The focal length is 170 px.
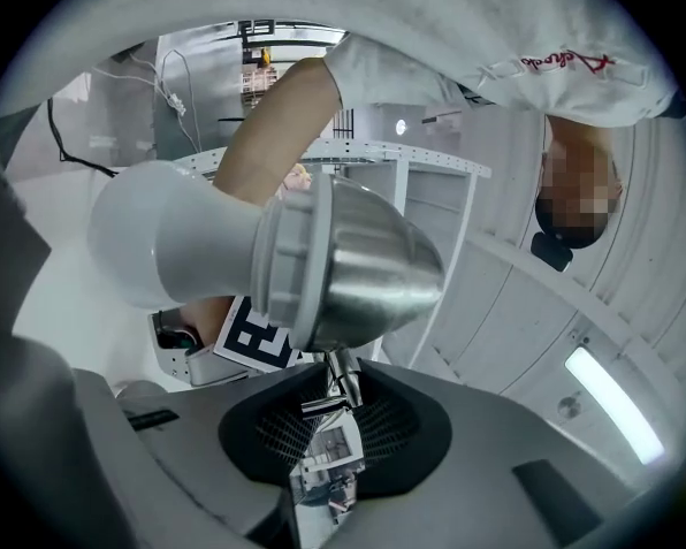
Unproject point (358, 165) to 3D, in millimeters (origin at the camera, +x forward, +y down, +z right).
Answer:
(782, -546, 80)

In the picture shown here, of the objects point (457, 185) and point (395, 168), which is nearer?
point (395, 168)

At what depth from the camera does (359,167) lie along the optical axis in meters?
0.776

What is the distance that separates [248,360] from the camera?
108 millimetres

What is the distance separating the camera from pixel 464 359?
1.909 m

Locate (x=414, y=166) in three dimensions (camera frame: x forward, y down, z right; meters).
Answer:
(0.945, -0.678, 0.454)

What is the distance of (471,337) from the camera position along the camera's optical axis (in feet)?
5.887

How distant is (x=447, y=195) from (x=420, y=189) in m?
0.215

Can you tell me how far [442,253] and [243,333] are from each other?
1.045 meters

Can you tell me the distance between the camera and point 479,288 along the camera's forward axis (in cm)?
163.5

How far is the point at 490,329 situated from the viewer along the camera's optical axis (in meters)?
1.527

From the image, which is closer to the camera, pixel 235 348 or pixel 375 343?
pixel 235 348

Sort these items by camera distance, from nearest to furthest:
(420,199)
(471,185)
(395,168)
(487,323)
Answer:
(395,168), (471,185), (420,199), (487,323)

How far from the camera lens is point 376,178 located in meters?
0.660

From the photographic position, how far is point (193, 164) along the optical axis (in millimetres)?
313

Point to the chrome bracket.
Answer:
(329, 436)

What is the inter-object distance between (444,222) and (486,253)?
1.097 m

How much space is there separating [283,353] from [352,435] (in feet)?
17.441
